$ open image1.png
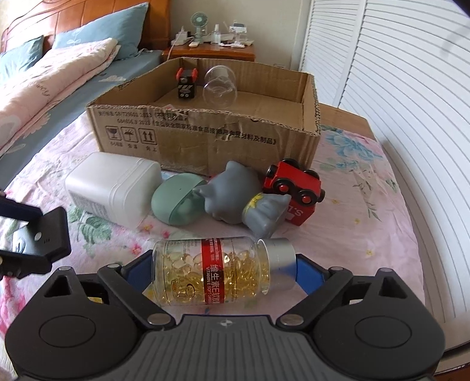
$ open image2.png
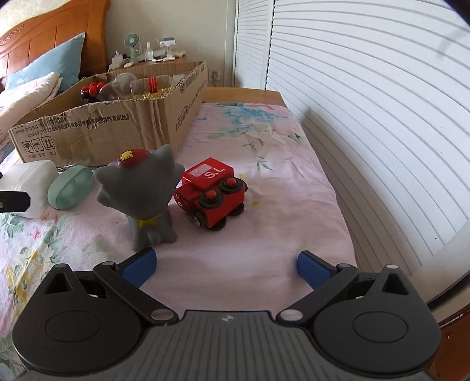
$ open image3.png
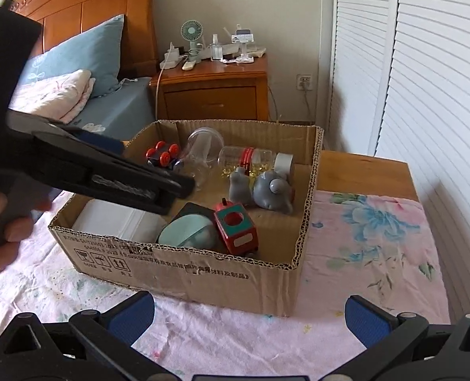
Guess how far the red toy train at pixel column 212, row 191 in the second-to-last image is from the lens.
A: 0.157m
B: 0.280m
A
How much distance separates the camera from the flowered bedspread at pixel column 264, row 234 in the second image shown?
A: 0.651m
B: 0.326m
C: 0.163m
C
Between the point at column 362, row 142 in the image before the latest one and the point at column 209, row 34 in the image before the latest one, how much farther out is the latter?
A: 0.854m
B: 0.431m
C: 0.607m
A
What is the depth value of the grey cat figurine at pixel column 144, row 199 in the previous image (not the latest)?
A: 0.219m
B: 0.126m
B
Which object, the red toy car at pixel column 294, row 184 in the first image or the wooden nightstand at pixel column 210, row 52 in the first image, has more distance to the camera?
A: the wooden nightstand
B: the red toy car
A
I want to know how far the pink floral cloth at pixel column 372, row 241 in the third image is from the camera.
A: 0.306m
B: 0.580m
A
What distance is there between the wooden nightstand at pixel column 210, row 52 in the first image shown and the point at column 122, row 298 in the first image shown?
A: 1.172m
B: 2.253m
A
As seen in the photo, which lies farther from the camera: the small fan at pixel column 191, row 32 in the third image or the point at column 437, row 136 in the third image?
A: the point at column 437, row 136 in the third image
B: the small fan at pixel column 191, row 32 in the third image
B
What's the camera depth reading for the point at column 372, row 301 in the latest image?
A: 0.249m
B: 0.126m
A
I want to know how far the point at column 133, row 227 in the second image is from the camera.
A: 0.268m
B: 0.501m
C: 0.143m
C
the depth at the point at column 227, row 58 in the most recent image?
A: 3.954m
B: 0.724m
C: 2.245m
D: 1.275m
D
